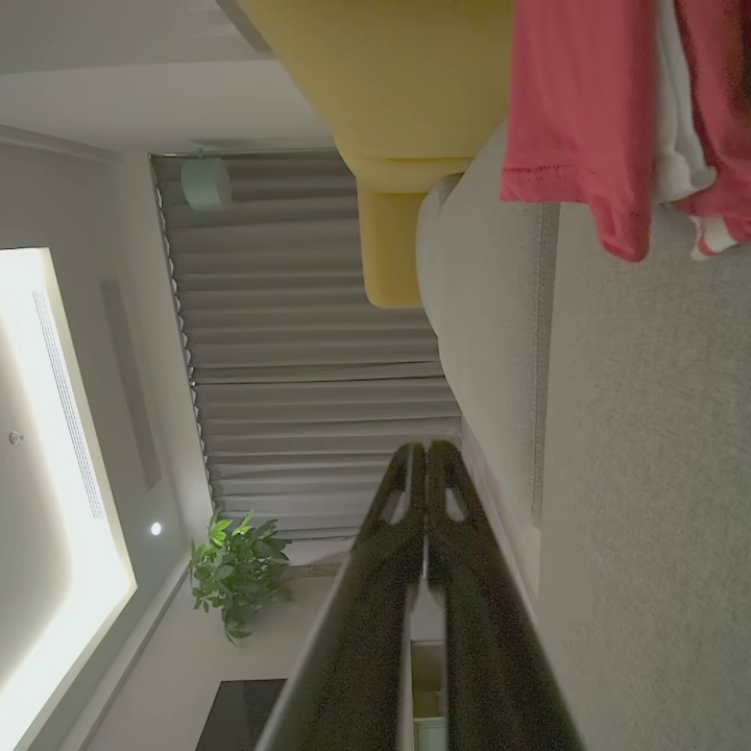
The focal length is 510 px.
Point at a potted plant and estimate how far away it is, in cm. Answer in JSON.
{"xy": [238, 570], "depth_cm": 332.9}
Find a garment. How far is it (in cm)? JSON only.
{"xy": [589, 116], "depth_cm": 18.6}
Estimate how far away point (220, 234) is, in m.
3.497
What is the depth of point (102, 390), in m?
3.202
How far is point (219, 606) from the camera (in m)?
3.405
